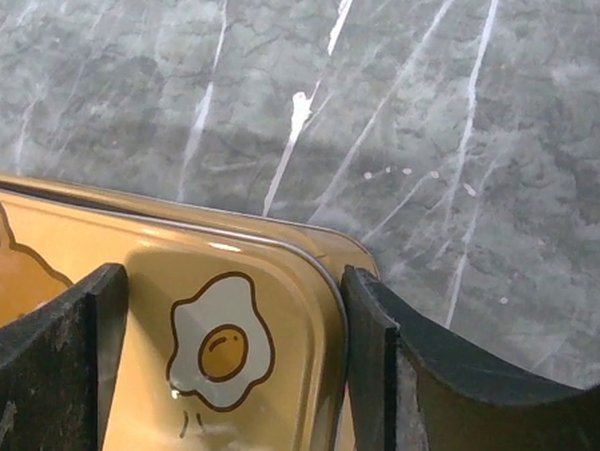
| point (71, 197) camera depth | 17 cm |
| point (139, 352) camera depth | 14 cm |
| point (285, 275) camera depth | 13 cm |
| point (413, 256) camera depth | 19 cm |
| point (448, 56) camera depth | 19 cm |
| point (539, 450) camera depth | 5 cm |
